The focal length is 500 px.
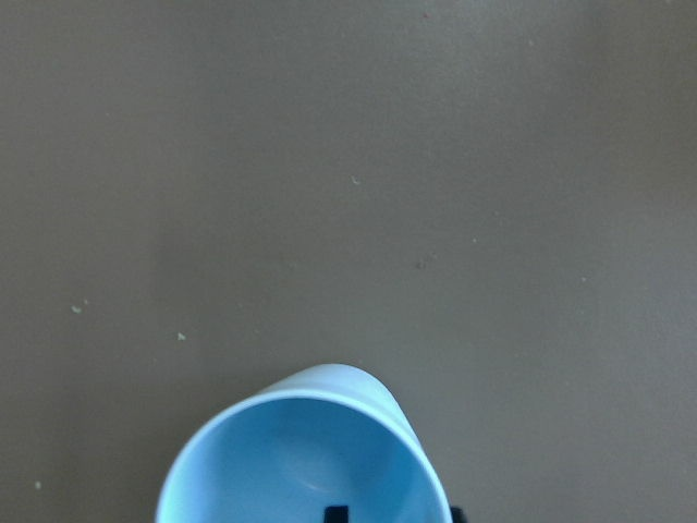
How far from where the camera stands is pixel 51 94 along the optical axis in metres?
0.214

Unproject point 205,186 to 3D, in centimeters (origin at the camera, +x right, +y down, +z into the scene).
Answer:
(-6.1, -3.1, 21.2)

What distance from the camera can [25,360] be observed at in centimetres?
21.4

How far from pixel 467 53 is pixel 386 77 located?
0.035m

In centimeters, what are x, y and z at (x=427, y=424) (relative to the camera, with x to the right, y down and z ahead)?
(3.2, 6.8, 20.9)

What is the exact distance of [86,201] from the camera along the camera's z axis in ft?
0.700

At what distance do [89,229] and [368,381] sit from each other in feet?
0.438

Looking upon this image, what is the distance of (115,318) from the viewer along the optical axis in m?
0.213

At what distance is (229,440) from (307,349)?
0.048 metres

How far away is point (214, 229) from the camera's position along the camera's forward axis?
212 millimetres

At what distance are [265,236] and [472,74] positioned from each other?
0.358ft

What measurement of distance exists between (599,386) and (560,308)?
3.6 cm

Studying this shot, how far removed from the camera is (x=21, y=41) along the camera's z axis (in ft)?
0.702

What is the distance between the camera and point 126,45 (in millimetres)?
212

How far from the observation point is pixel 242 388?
212mm

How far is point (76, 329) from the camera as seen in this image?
214 millimetres

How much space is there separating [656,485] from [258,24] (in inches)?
9.95

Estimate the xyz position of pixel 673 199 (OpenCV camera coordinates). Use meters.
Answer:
(0.133, -0.025, 0.206)
